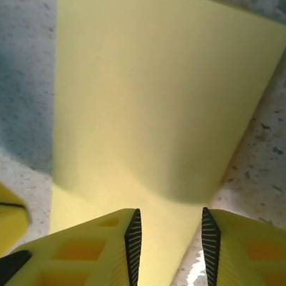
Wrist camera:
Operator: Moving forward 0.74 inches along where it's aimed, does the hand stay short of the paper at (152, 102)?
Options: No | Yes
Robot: Yes
